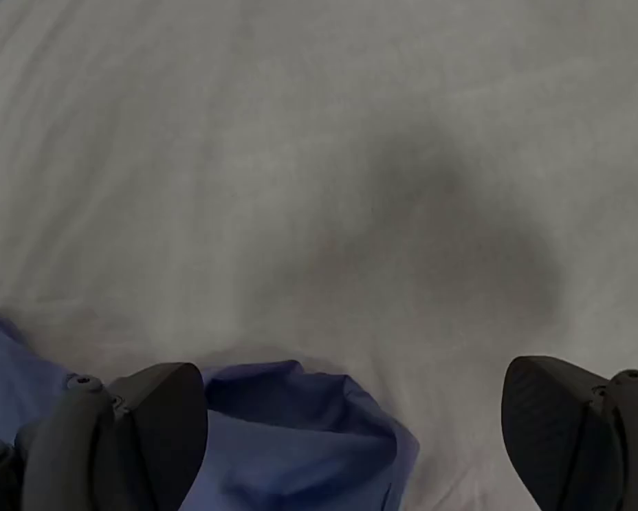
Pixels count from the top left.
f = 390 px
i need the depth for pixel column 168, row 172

21.6 cm.

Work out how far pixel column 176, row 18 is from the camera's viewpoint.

28.4 cm.

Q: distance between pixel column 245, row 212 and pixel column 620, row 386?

17.4 cm.

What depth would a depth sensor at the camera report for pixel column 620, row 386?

6.7 cm.

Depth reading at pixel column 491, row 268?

16.1 cm.

